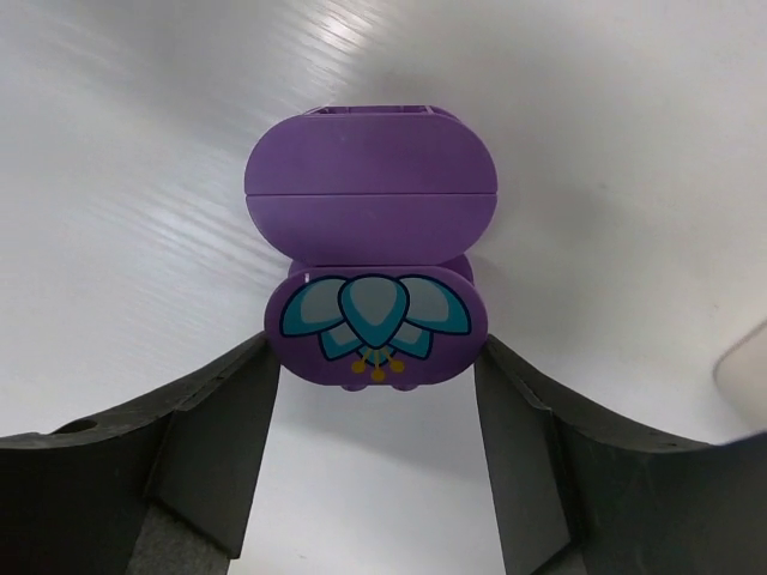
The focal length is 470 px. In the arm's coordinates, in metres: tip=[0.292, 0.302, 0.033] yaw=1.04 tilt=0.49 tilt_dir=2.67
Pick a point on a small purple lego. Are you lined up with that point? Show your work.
Small purple lego: at (376, 197)
Where the gripper would land: (375, 344)
Gap right in the image ≈ 0.003 m
Gap up in the image ≈ 0.050 m
Image right, in the arm's axes = (cos(yaw), sin(yaw)) = (cos(1.04), sin(1.04)) = (0.506, 0.862)
Image up, in the arm's axes = (-sin(yaw), cos(yaw)) = (-0.862, 0.506)
Move = gap right × image right + gap up × image up = 0.003 × (0.506, 0.862) + 0.050 × (-0.862, 0.506) = (-0.042, 0.028) m
Target = tip + move = (0.292, 0.302) + (-0.042, 0.028) = (0.250, 0.330) m
Distance to move = √((-0.042)² + 0.028²) = 0.050 m
Lined up (within 0.02 m)? 0.050 ≥ 0.02, so no
